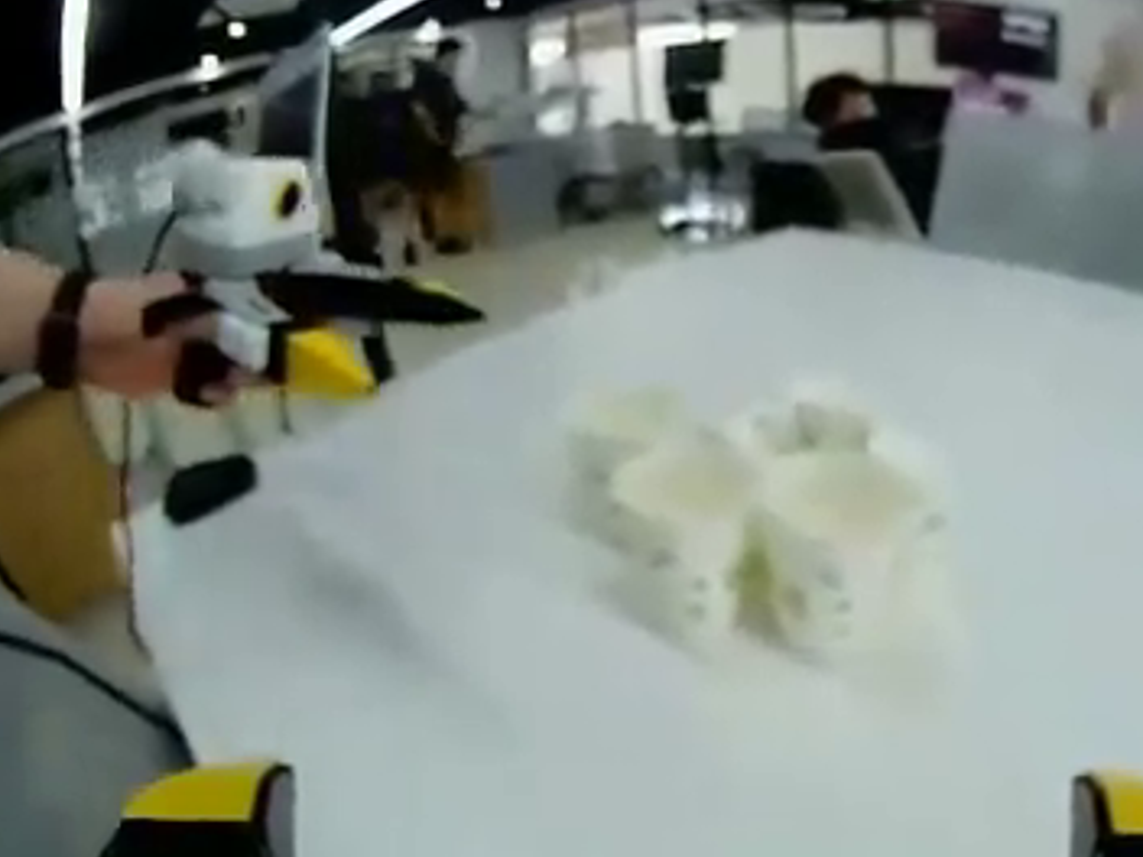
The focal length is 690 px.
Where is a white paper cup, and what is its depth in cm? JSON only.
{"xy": [845, 521], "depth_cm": 30.6}
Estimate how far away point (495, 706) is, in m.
0.324
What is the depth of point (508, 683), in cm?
33.7
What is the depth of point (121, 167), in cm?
389.8
